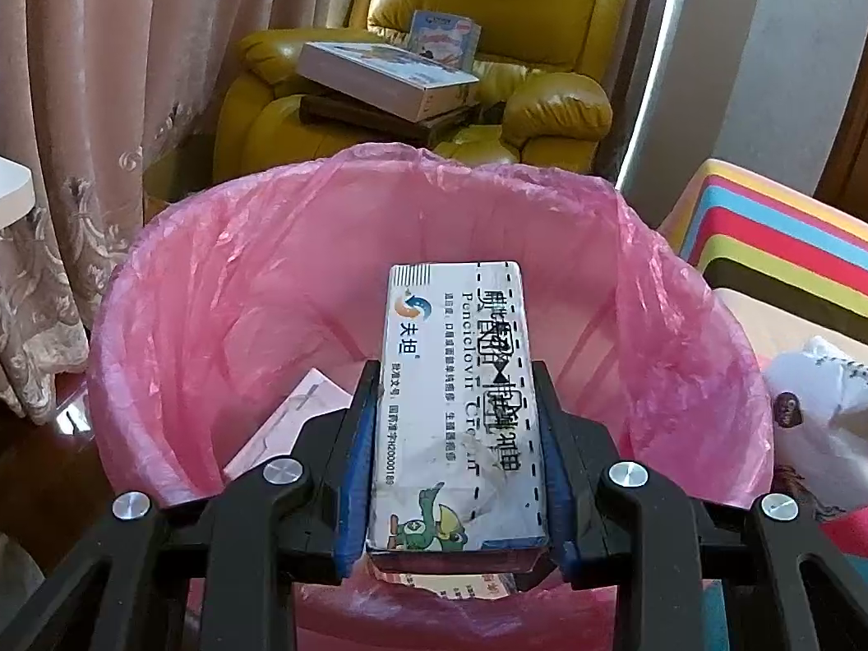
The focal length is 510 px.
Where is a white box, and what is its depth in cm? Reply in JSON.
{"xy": [456, 450], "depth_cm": 9.2}
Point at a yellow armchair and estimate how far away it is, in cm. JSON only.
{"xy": [547, 5], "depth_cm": 134.3}
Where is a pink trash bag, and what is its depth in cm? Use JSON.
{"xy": [251, 283], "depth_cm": 22.1}
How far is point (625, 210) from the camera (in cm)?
21.9
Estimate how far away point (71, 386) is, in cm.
80.3
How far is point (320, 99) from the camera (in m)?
0.967
